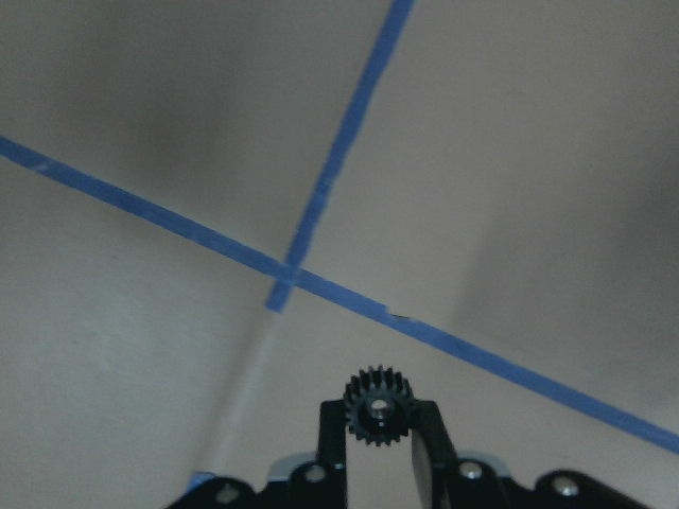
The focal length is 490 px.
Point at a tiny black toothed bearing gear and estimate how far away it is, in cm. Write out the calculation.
Position in the image: (378, 397)
Edge pixels: (370, 442), (385, 370)
Size in the image = sqrt((385 - 370)^2 + (442 - 370)^2) = 74 px
Real size: about 2.1 cm
Distance = focal length * real size / size in the image = 490 * 2.1 / 74 = 13.9 cm
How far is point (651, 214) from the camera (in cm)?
24.7
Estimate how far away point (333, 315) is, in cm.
26.1
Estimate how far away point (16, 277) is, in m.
0.267
